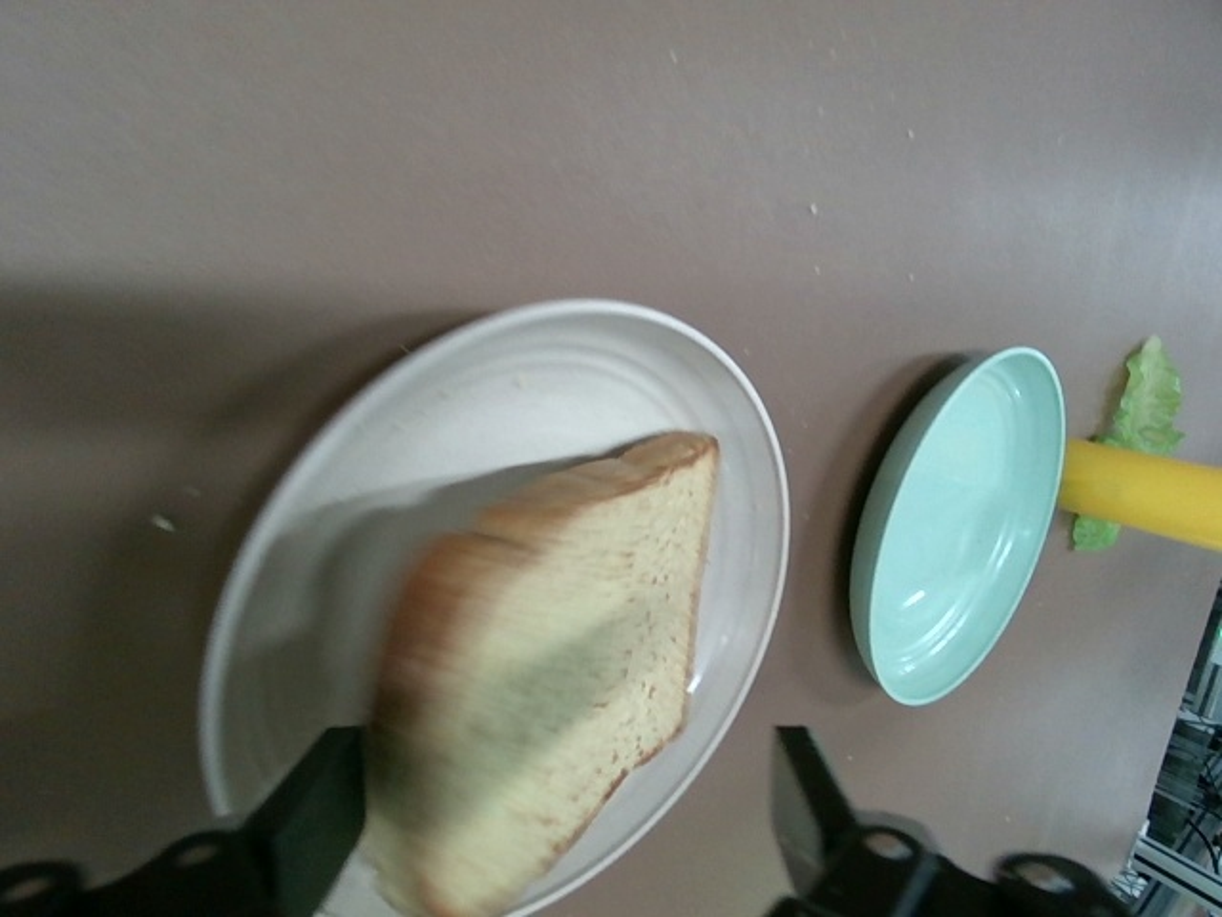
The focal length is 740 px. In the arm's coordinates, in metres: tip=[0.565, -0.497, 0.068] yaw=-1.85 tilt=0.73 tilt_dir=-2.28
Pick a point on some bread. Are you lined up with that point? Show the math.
Bread: at (573, 612)
Going straight down, the gripper lands at: (527, 706)
Offset right in the image ≈ 0.021 m
Offset up in the image ≈ 0.013 m
Image right, in the arm's axes = (cos(yaw), sin(yaw)) = (cos(-1.85), sin(-1.85)) = (-0.276, -0.961)
Image up, in the arm's axes = (-sin(yaw), cos(yaw)) = (0.961, -0.276)
Move = offset right * image right + offset up * image up = 0.021 * (-0.276, -0.961) + 0.013 * (0.961, -0.276) = (0.007, -0.024) m
New position = tip + move = (0.565, -0.497) + (0.007, -0.024) = (0.572, -0.521) m
Distance to move = sqrt(0.007^2 + (-0.024)^2) = 0.025 m
Lined up (within 0.02 m)? 0.025 >= 0.02, so no
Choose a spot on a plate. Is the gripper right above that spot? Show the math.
Plate: at (478, 383)
Going straight down, the gripper lands at: (527, 706)
Offset right in the image ≈ 0.023 m, ignoring height (the point only appears left of the landing spot because of the viewpoint)
Offset up in the image ≈ 0.065 m
Image right, in the arm's axes = (cos(yaw), sin(yaw)) = (cos(-1.85), sin(-1.85)) = (-0.276, -0.961)
Image up, in the arm's axes = (-sin(yaw), cos(yaw)) = (0.961, -0.276)
Move = offset right * image right + offset up * image up = 0.023 * (-0.276, -0.961) + 0.065 * (0.961, -0.276) = (0.056, -0.040) m
New position = tip + move = (0.565, -0.497) + (0.056, -0.040) = (0.621, -0.537) m
Distance to move = sqrt(0.056^2 + (-0.040)^2) = 0.069 m
Lined up (within 0.02 m)? 0.069 >= 0.02, so no
